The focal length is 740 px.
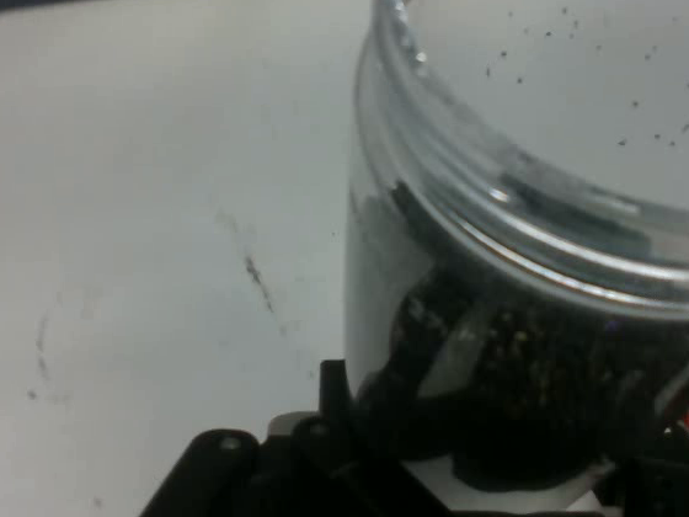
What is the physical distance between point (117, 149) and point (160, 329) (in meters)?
0.138

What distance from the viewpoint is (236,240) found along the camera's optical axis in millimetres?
417

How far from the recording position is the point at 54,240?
429 millimetres

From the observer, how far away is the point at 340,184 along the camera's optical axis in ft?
1.424

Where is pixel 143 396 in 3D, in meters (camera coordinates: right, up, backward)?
(-0.099, -0.068, -0.367)

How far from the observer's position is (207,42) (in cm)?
51.4

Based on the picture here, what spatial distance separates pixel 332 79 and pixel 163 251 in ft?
0.529

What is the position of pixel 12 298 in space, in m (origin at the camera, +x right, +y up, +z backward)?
(-0.182, -0.022, -0.409)

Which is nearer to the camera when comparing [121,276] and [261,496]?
[261,496]

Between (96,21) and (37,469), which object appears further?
(96,21)

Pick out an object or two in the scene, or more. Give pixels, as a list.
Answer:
- clear open-mouthed jar [516,275]

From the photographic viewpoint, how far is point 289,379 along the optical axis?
1.193ft

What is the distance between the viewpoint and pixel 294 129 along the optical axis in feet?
1.513

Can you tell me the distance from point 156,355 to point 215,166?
128 millimetres

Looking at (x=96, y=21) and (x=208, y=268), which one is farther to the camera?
(x=96, y=21)

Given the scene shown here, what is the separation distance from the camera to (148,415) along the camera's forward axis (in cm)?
36.0

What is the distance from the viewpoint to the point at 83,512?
1.102ft

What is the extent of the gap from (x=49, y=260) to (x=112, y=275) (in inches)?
1.59
